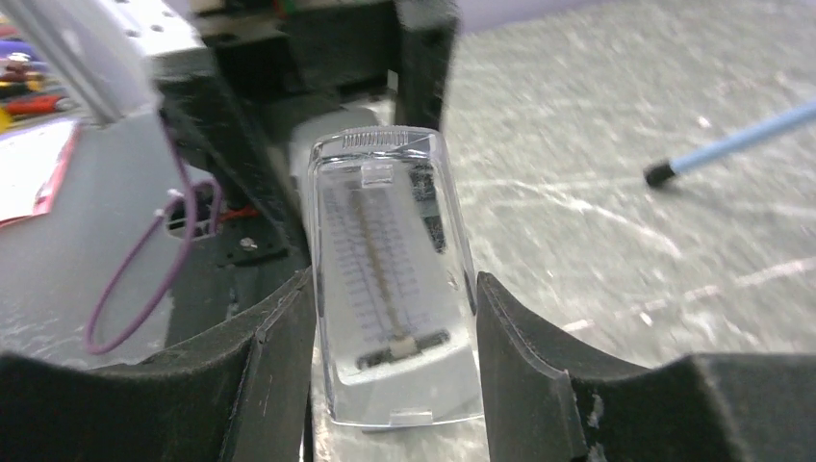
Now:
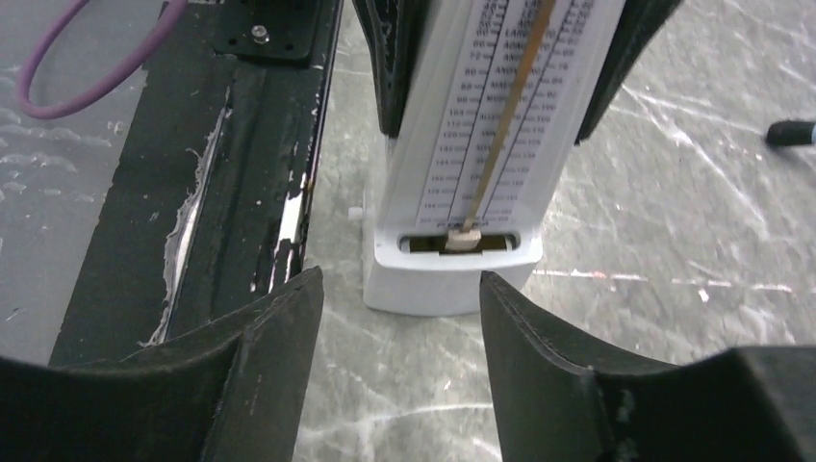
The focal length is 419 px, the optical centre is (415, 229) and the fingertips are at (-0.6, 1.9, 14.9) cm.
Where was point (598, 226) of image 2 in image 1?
[538, 294]
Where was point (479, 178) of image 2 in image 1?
[383, 298]
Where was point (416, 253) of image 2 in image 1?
[372, 367]
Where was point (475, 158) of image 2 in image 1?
[374, 283]
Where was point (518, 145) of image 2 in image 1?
[397, 267]
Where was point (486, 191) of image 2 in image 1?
[396, 306]
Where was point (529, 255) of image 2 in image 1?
[462, 342]
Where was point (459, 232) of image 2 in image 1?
[397, 340]
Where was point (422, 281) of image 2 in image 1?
[390, 385]
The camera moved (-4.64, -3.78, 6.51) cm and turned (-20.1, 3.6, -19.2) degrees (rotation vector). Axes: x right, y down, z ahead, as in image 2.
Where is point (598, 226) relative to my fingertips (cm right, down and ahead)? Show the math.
Same point in image 1: (538, 294)
Lens distortion: small
Without the rotation = (538, 294) rotated by (20.1, -3.6, 19.2) degrees = (506, 180)
Parallax in x = 506 - 598 = -92 px
Pixels from centre = 506 - 415 = 91 px
Depth = (focal length * move right - pixels from centre * move ahead) / parallax = (419 * (-4.64) - 91 * 6.51) / (-92) = (-1944.16 - 592.41) / (-92) = -2536.57 / (-92) = 27.6 cm
Right of the camera = (x - centre x) * depth / focal length = (598 - 415) * 27.6 / 419 = 12.1 cm
Down from the camera = (y - centre y) * depth / focal length = (226 - 229) * 27.6 / 419 = -0.2 cm
Offset = (right, down, depth) - fingertips = (12.1, -0.2, 27.6) - (-0.6, 1.9, 14.9) = (12.7, -2.1, 12.7) cm
Between the fingers? no
